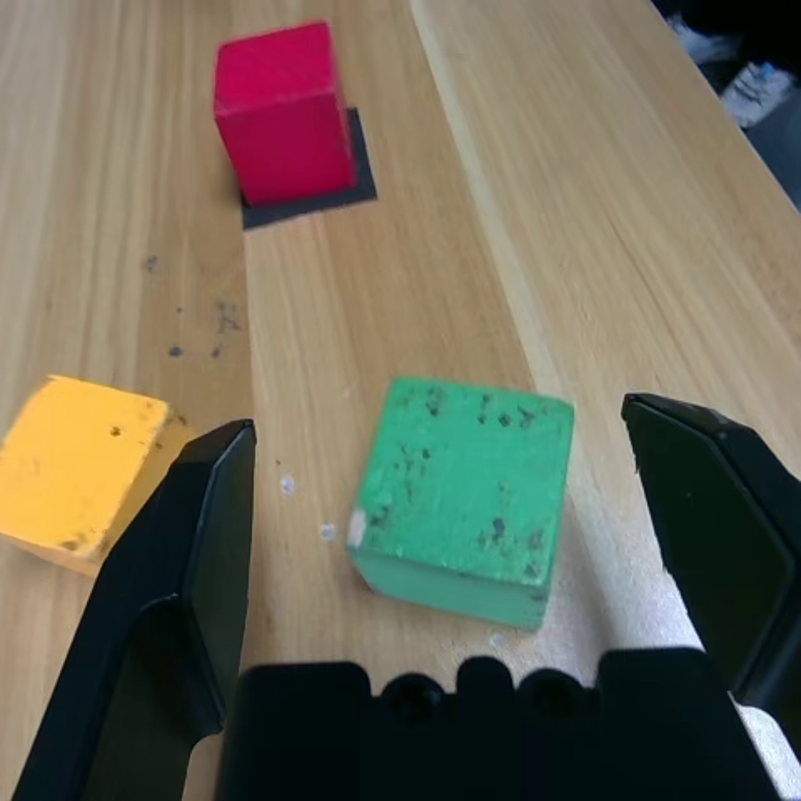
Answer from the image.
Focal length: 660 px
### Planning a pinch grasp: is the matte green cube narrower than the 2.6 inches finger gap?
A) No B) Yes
B

